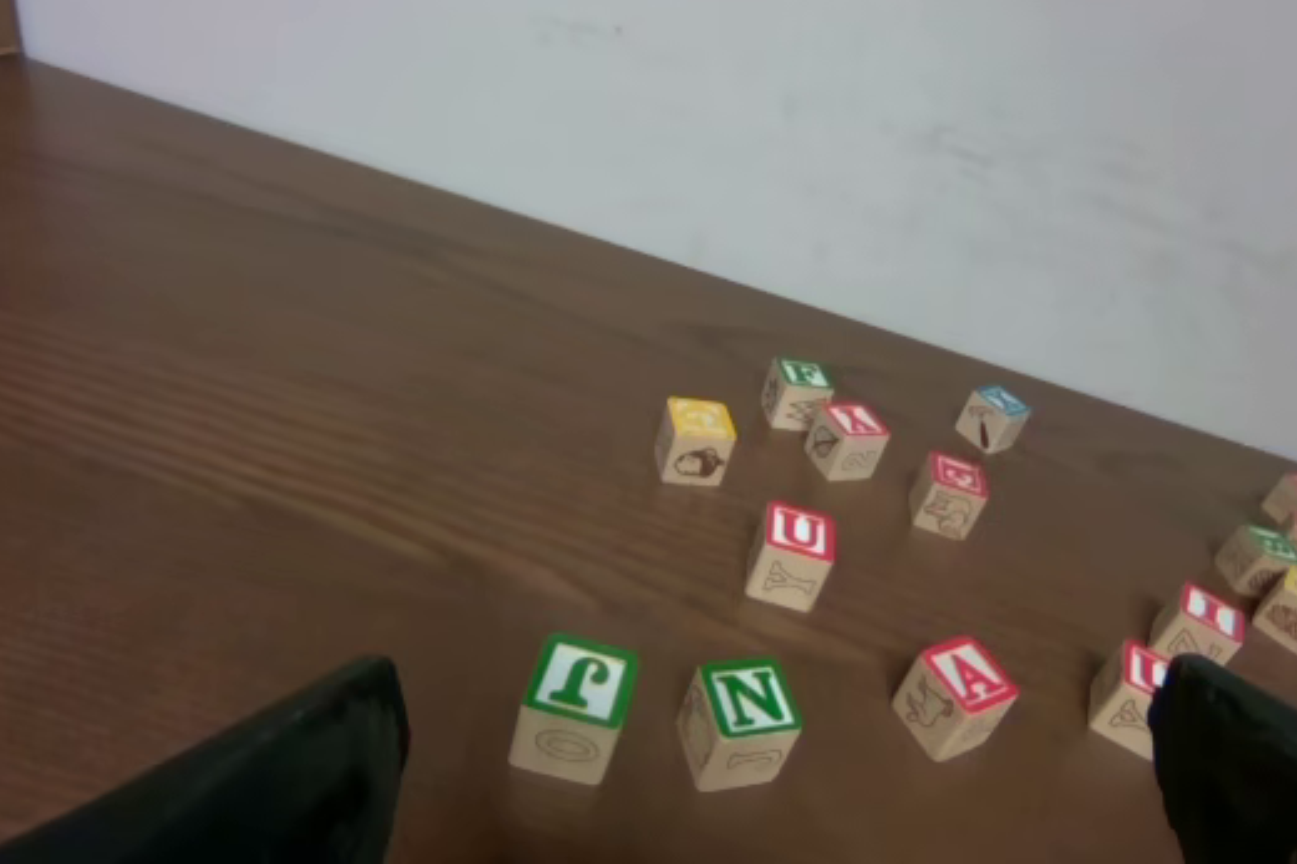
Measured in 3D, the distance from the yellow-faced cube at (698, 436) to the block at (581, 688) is 0.158 metres.
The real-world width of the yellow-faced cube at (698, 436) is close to 0.036 metres.
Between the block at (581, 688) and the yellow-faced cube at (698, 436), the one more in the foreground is the block.
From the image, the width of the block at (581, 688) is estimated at 0.030 metres.
